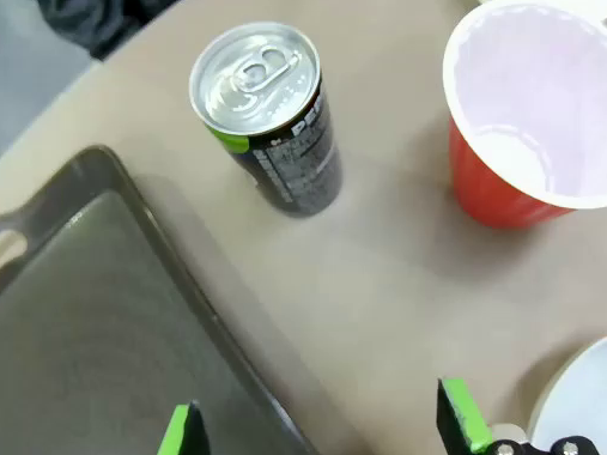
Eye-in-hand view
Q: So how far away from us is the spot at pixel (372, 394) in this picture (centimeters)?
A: 22.8 centimeters.
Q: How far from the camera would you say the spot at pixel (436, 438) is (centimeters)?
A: 22.0 centimeters.
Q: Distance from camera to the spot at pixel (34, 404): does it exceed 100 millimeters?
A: Yep.
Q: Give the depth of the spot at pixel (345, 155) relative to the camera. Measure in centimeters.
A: 26.1 centimeters.
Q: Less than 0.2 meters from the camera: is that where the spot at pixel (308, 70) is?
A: Yep.
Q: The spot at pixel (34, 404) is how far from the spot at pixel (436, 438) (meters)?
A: 0.249 meters.
